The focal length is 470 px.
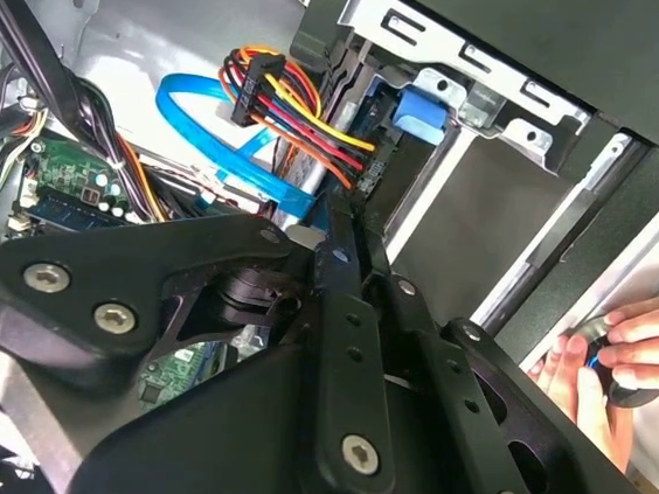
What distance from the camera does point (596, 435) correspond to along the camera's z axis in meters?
0.365

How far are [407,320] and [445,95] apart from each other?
3.02 inches

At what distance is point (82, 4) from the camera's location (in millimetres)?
213

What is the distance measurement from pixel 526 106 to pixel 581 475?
0.336ft

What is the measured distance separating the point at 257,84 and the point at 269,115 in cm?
1.0

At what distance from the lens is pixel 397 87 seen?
147mm

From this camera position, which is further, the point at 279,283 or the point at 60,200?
the point at 60,200

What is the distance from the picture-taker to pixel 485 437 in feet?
0.250

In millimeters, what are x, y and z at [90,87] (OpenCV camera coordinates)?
(-117, -78, 222)

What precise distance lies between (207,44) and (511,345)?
23.8cm

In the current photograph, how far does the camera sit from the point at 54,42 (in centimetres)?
21.9

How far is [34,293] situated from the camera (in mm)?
64

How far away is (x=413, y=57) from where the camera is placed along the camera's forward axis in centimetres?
13.2

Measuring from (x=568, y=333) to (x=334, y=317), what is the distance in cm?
38.2

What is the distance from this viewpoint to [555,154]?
15.5 centimetres

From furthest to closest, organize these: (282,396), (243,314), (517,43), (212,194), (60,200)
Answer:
(60,200) > (212,194) > (517,43) > (243,314) > (282,396)

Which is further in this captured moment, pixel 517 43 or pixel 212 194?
pixel 212 194

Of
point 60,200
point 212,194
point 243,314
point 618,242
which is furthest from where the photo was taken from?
point 60,200

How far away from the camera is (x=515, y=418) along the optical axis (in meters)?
0.102

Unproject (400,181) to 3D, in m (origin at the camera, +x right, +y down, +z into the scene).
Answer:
(0.025, -0.023, 0.166)

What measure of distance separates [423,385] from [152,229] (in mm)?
61

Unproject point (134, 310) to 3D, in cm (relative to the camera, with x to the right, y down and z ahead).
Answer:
(-3.0, 1.0, 7.1)

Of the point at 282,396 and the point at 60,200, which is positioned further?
the point at 60,200
